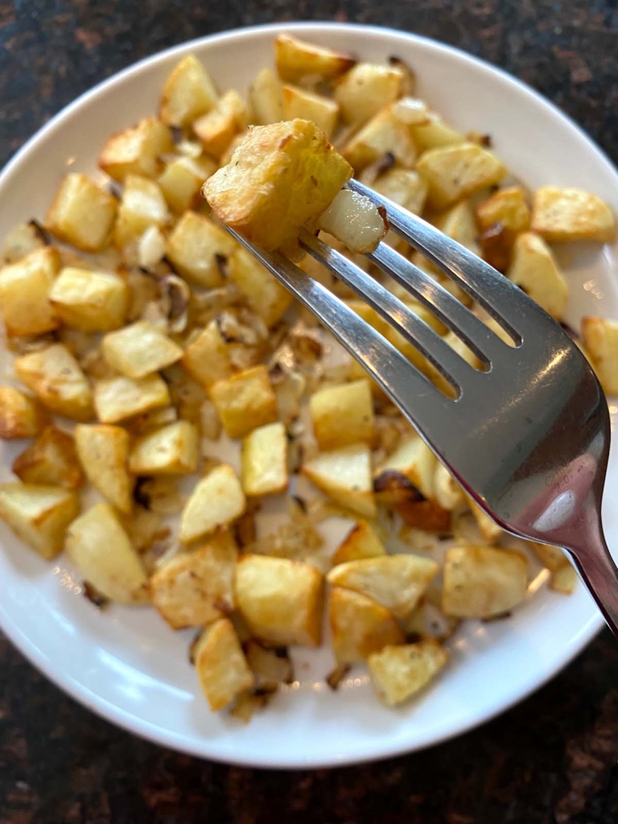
Operator: What would the potato wedge near column 107, row 556 measure tip to tip (cm)? Return JSON.
Robot: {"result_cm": 2.9}
Operator: What is the distance between the camera and the potato wedge near column 107, row 556 (cm)? Return JSON.
Robot: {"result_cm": 25.9}
Operator: The roasted potato cube near column 269, row 183 — how wide is it in reality (cm)? Return JSON.
Robot: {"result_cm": 2.0}
Operator: Measure how far the potato wedge near column 107, row 556 and the roasted potato cube near column 269, row 183 are from each other. I need it in cm. Return JSON.
Robot: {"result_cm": 11.9}
Operator: Camera-to-roasted potato cube near column 269, row 183 range (cm)? Return JSON.
Robot: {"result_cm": 18.7}
